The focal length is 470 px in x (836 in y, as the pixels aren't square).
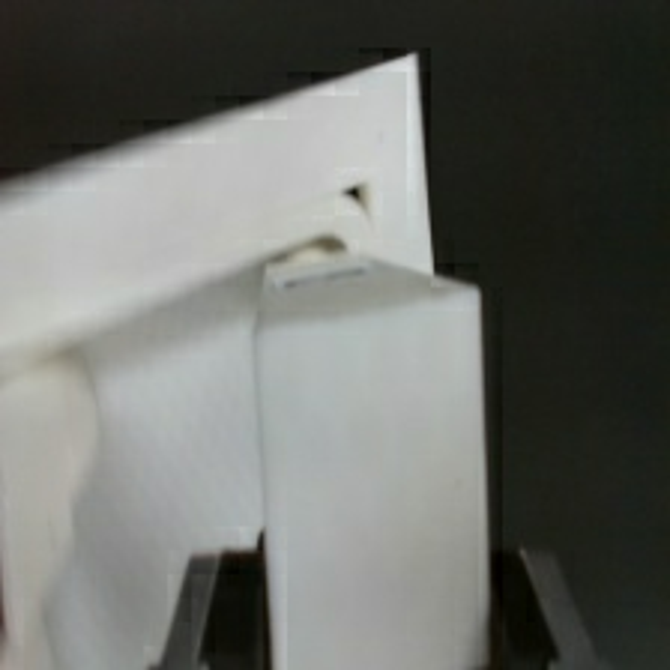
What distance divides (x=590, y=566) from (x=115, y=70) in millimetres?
243

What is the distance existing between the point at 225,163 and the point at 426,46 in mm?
85

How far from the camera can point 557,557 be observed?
0.23m

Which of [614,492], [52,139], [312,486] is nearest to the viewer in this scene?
[312,486]

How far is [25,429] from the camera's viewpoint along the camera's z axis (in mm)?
146

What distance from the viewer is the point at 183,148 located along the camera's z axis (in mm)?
156

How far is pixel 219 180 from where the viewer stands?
15.8 centimetres

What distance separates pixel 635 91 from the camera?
7.99 inches

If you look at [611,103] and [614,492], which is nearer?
[611,103]

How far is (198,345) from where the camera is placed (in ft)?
0.63

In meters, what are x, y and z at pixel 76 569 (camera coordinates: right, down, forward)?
(-0.109, 0.056, 0.196)

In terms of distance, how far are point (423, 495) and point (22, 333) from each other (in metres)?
0.15

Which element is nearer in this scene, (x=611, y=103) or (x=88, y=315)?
(x=88, y=315)

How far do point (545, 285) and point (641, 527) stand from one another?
0.293 feet

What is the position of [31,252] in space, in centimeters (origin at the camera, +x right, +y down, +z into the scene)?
(-10.1, -1.4, 15.5)

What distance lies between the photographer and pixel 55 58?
0.17 meters

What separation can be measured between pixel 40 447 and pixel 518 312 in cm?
18.7

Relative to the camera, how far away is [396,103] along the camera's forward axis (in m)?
0.16

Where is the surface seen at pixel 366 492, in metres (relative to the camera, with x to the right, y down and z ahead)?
(0.004, 0.014, 0.074)

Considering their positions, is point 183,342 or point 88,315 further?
point 183,342

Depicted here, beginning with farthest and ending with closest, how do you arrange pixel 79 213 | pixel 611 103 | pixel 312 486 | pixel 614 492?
1. pixel 614 492
2. pixel 611 103
3. pixel 79 213
4. pixel 312 486

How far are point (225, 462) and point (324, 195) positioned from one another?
8.0 cm

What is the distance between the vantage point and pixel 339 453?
73 millimetres
